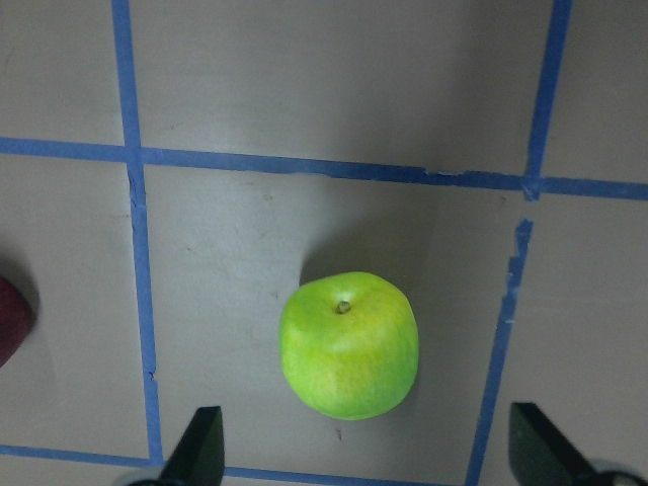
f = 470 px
Input: Before grasping the apple at (347, 324), what lateral and vertical alignment move is needed, in centimetres?
Output: left by 0.2, then up by 0.7
